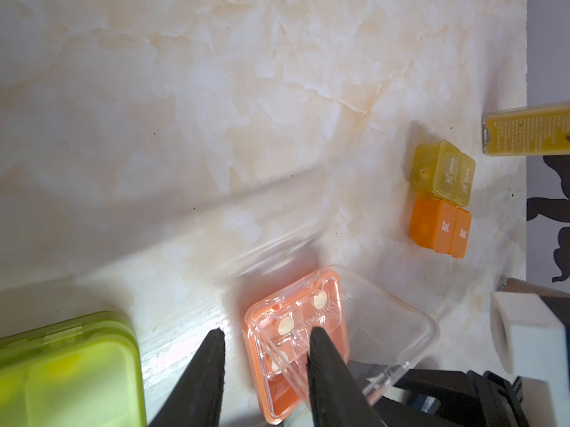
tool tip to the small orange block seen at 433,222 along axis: 0.13 meters
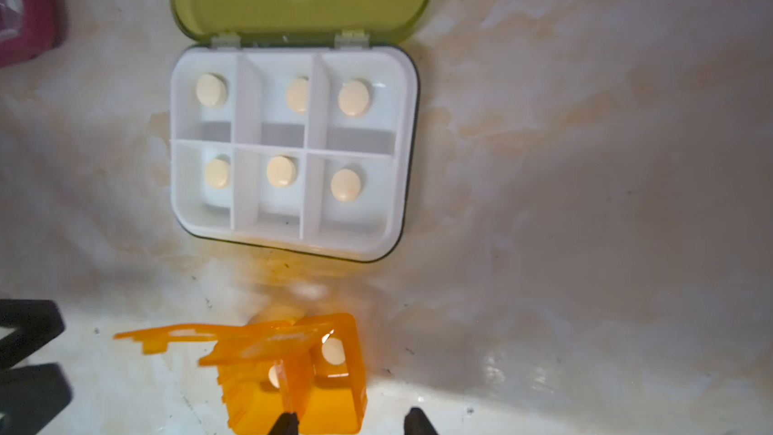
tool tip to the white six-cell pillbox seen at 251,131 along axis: 0.07 meters
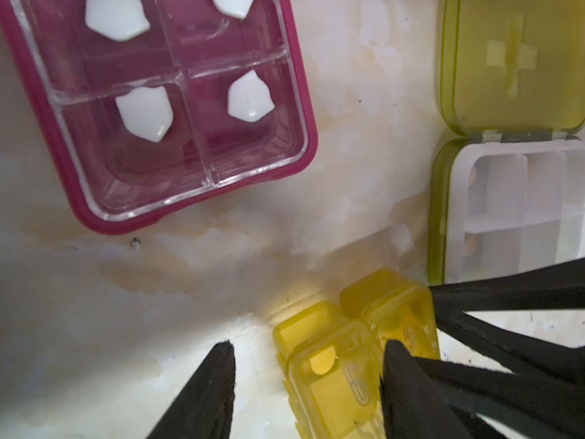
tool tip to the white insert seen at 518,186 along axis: 0.07 meters
